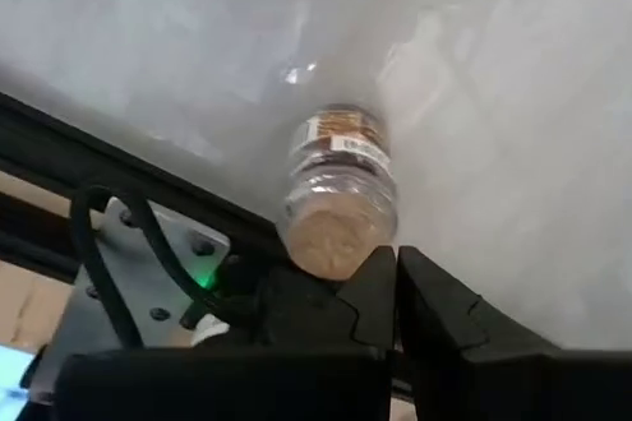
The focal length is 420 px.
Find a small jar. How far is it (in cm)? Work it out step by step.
Position in the image: (338, 222)
Edge pixels: (290, 185), (395, 200)
Size in pixels = sqrt((395 - 290)^2 + (200 - 185)^2) = 106 px
Physical size ≈ 3.3 cm
Depth = focal length * physical size / size in pixels = 420 * 3.3 / 106 = 13.1 cm
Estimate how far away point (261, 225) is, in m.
0.18
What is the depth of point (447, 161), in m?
0.18
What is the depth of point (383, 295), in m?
0.08
